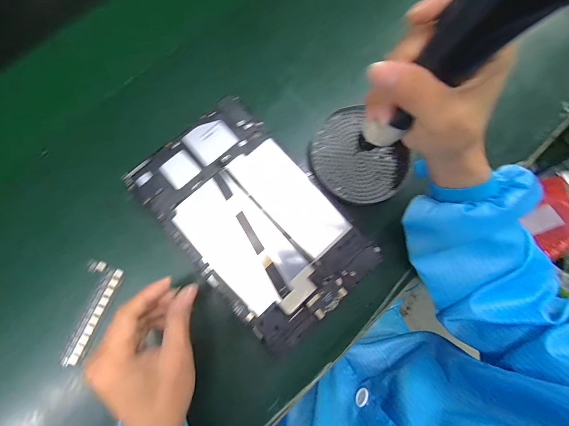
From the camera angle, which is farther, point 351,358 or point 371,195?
point 351,358

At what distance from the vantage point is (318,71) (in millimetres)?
331

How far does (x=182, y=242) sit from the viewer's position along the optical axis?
284mm

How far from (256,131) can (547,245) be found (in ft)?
2.10

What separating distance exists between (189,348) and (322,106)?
0.922 ft

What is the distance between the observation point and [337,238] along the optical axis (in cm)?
29.8

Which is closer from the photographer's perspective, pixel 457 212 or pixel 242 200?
pixel 457 212

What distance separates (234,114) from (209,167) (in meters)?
0.07

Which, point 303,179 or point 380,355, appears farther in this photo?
point 380,355

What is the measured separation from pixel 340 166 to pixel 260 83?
142mm

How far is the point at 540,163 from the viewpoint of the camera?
59.7cm

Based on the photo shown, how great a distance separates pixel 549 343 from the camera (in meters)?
0.25

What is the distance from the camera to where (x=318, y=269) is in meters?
0.29

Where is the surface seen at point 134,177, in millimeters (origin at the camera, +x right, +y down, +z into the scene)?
(-155, -37, 287)

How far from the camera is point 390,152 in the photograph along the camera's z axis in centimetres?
33.0

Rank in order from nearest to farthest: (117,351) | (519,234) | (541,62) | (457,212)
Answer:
(117,351), (457,212), (519,234), (541,62)

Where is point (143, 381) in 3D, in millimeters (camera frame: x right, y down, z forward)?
(-102, 121, 204)

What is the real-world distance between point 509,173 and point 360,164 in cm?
13.6

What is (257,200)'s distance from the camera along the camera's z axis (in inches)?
11.69

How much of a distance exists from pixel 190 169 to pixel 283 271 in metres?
0.14

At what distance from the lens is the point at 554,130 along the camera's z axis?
358 mm

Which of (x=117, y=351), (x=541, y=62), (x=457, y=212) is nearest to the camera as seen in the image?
(x=117, y=351)

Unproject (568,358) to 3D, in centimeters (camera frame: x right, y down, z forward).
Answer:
(22.7, 11.6, 23.4)
